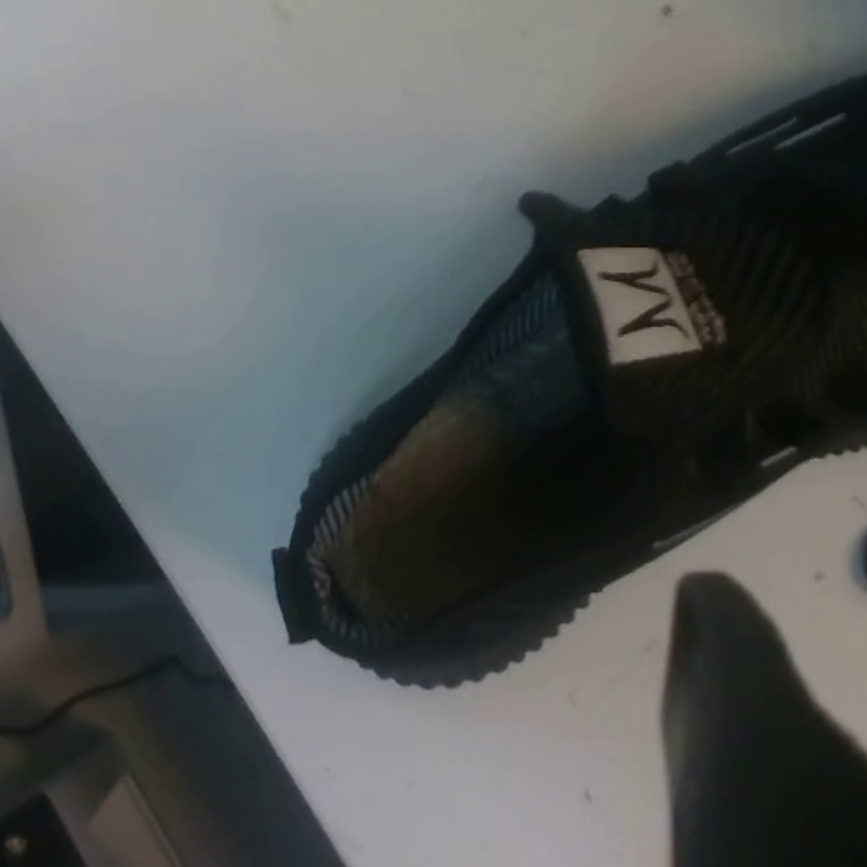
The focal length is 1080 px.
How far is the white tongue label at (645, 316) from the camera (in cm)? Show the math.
Actual size: about 2.8 cm
Edge pixels: (625, 248), (657, 356)
Size in the image = sqrt((657 - 625)^2 + (356 - 248)^2) = 113 px
Depth = focal length * actual size / size in the image = 1080 * 2.8 / 113 = 26.8 cm
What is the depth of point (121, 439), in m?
0.36
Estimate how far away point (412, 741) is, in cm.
32.2
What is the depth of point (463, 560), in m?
0.28
